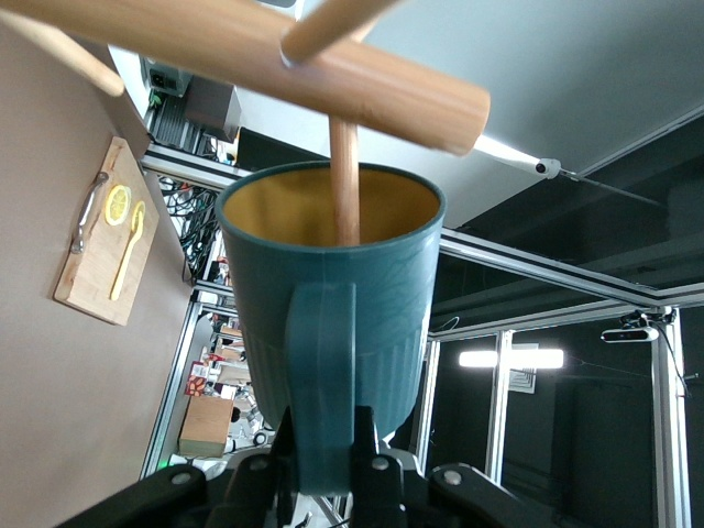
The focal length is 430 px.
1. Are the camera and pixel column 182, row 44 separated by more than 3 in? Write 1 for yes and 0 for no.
1
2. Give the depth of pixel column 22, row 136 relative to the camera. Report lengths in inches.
15.5
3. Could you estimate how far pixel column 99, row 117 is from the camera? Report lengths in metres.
0.538
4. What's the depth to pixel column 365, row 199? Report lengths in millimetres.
180
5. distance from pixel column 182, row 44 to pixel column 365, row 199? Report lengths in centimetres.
8.7
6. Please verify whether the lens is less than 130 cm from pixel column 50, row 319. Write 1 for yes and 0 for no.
1
